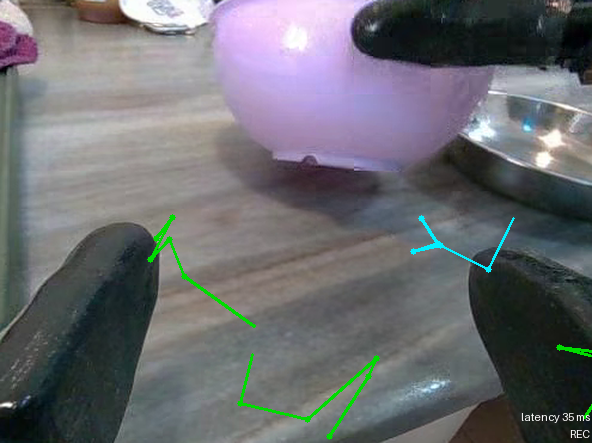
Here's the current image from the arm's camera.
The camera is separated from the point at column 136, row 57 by 42.7 centimeters.
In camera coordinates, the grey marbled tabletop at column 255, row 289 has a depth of 18.9 centimeters.
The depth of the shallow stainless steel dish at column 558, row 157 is 34.7 centimeters.
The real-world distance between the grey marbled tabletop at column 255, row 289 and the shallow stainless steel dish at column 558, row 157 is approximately 26.7 centimeters.
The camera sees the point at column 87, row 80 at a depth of 35.8 centimeters.
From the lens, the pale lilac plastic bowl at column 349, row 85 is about 18.6 centimeters away.
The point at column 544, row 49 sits 15.1 centimeters from the camera.
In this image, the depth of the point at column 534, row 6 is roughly 14.6 centimeters.
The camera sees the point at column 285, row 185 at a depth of 26.5 centimeters.
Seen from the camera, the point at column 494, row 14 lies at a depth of 14.9 centimeters.
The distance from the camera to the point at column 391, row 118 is 19.2 centimeters.
